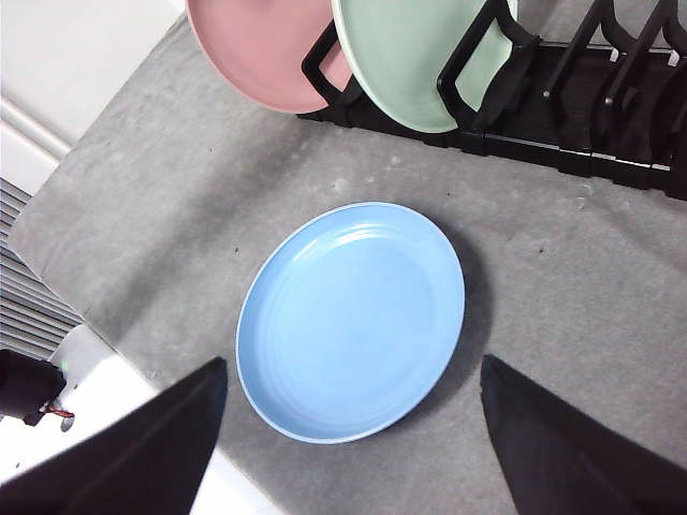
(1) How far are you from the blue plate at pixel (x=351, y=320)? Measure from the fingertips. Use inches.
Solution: about 10.7 inches
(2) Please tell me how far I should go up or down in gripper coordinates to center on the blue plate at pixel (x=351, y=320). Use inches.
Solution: down 4.7 inches
